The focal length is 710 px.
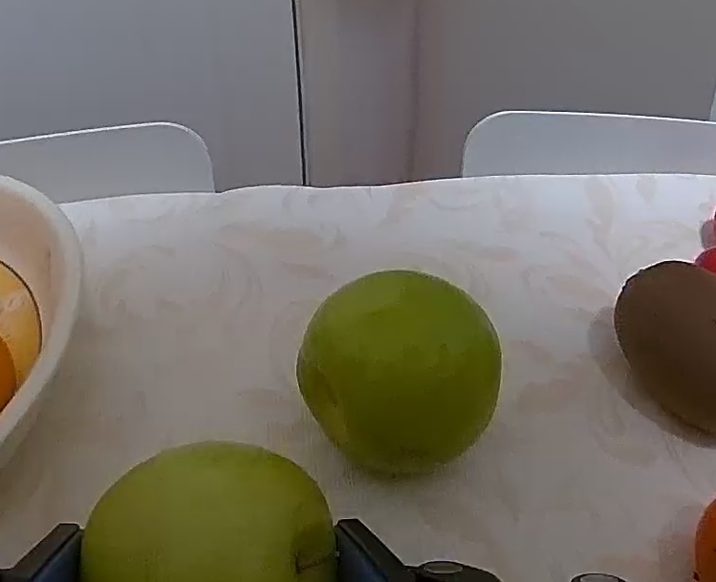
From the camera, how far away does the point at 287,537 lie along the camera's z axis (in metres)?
0.12

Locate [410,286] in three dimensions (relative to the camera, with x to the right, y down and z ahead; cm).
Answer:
(1.3, -0.1, 17.9)

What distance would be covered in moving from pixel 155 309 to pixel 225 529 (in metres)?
0.14

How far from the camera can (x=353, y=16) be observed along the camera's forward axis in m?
1.12

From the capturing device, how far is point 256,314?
0.24 m

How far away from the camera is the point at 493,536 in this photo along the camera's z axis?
17.8 centimetres

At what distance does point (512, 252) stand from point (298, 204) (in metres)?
0.09

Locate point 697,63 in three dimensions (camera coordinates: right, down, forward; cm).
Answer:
(21.4, -14.2, 39.0)

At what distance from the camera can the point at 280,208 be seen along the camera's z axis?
0.28 m

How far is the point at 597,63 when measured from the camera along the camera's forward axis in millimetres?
529

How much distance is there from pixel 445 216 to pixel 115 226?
13.4 cm

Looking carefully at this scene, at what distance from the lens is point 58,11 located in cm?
102.8

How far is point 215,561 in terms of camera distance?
115 millimetres

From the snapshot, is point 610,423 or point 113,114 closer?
point 610,423

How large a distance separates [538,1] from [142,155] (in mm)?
491

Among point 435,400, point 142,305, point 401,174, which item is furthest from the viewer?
point 401,174

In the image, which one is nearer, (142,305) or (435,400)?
(435,400)
